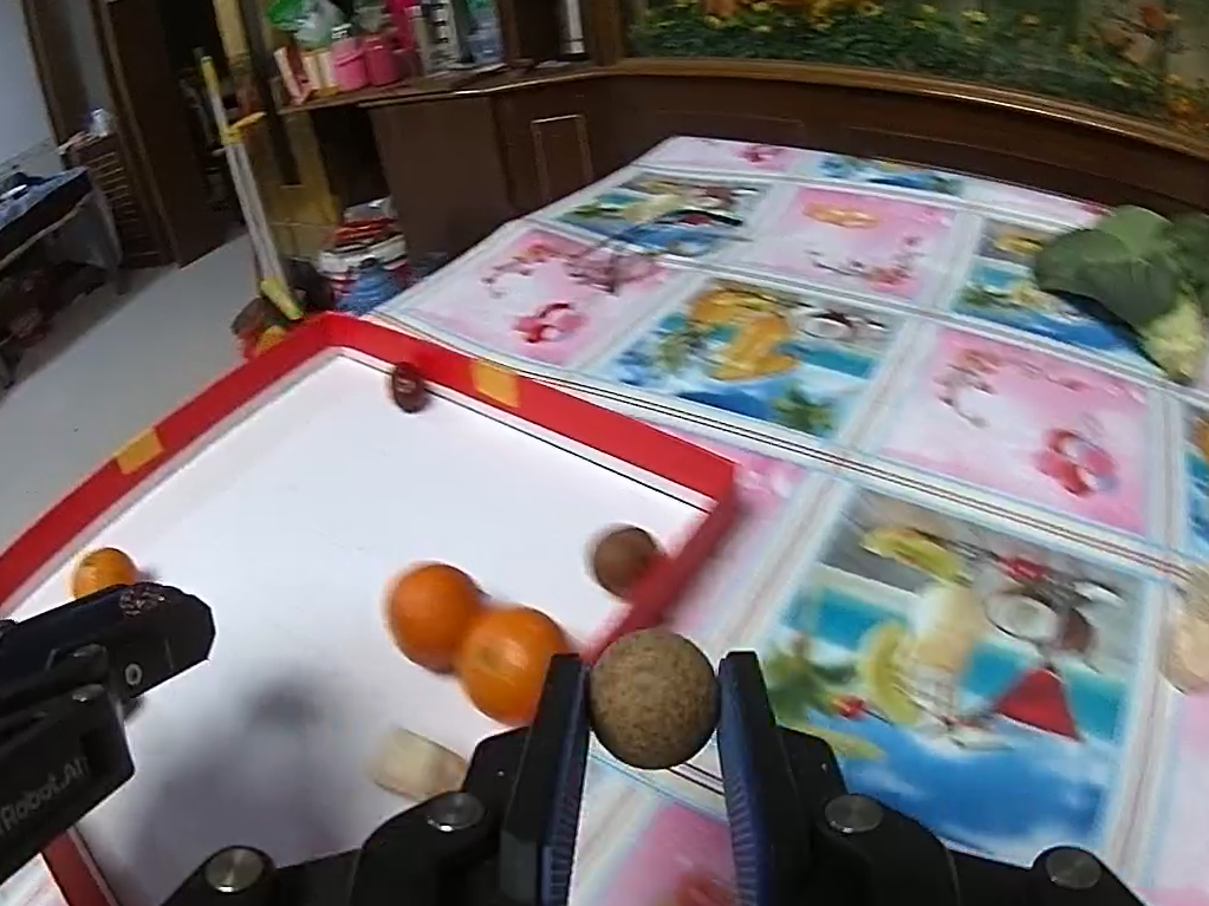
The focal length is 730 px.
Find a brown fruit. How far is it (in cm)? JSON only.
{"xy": [651, 683], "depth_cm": 10.9}
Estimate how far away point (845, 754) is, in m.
0.20
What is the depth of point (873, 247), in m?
0.45
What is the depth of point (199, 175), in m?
2.96
